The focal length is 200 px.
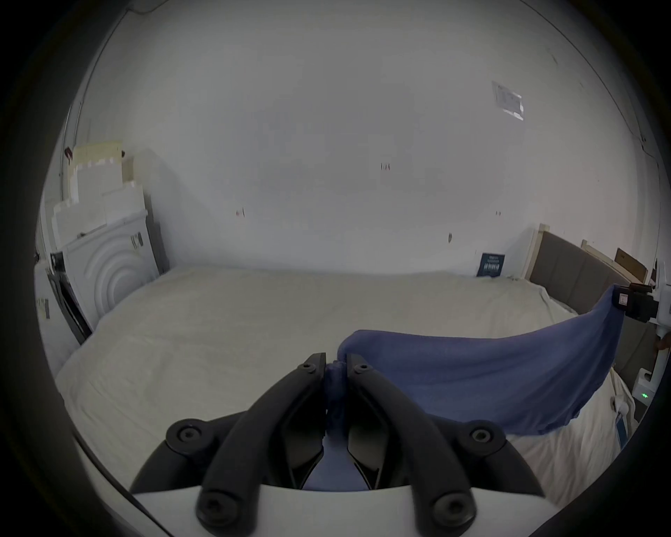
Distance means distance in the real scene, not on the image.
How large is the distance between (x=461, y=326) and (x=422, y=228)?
0.471 metres

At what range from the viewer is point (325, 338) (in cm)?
49.4

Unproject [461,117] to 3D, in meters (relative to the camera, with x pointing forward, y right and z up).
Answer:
(0.586, 0.551, 0.670)

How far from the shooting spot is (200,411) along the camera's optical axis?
263 mm

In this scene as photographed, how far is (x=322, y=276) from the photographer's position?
32.32 inches

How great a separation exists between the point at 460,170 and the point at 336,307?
30.96 inches

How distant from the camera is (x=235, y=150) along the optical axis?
0.713 metres

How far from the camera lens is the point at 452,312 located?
58.7 centimetres

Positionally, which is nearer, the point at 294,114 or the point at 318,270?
the point at 294,114

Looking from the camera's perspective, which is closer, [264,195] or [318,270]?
[264,195]

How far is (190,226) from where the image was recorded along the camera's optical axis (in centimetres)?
87.5

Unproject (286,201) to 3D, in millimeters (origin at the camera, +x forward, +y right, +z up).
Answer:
(808, -213, 291)

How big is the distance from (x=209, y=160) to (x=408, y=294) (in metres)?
1.068

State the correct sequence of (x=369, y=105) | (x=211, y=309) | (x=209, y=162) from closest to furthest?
(x=211, y=309)
(x=369, y=105)
(x=209, y=162)

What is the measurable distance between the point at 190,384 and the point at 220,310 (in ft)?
0.937

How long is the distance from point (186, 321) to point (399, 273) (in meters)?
0.892

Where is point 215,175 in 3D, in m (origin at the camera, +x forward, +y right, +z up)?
(0.762, -0.575, 0.446)

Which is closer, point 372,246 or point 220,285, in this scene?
point 220,285

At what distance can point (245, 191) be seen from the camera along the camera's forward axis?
0.793 m

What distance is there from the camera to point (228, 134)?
67.9cm

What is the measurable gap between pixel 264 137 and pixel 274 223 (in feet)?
1.292

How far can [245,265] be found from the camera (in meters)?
0.941

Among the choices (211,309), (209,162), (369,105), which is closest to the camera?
(211,309)
